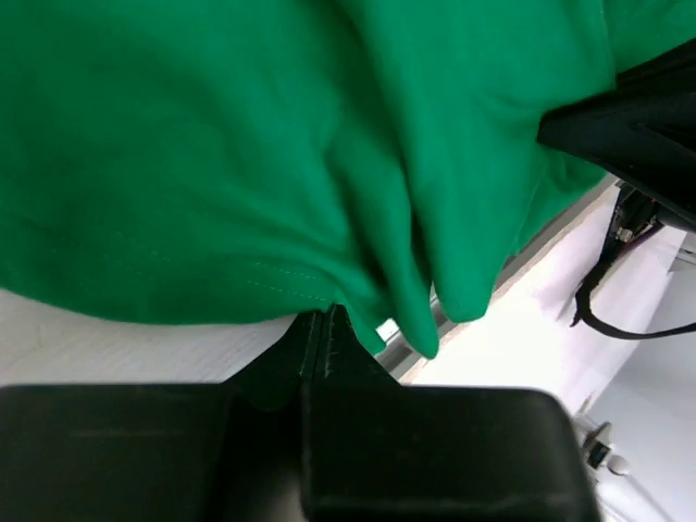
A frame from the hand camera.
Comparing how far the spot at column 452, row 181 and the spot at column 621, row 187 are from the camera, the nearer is the spot at column 452, row 181.
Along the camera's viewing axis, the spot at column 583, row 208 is 27.7 centimeters out.
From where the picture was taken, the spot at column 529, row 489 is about 2.9 centimeters away.
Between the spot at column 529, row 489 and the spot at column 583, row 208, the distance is 29.3 centimeters.
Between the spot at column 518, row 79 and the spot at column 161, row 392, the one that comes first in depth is the spot at column 161, row 392.
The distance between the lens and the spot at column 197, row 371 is 13.0 centimeters.
